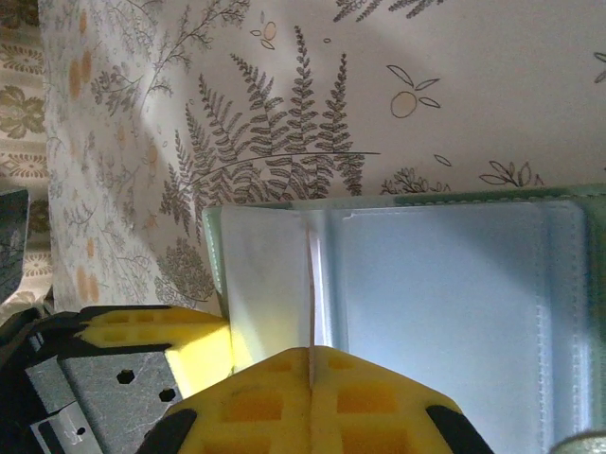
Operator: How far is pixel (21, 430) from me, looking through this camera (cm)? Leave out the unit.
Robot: 12.2
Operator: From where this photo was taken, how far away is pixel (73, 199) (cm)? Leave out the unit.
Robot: 38.3
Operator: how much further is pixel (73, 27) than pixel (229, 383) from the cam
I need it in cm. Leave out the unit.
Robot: 27.4
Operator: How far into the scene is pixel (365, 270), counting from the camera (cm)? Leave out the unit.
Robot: 12.0
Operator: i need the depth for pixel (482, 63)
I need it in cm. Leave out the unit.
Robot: 9.4
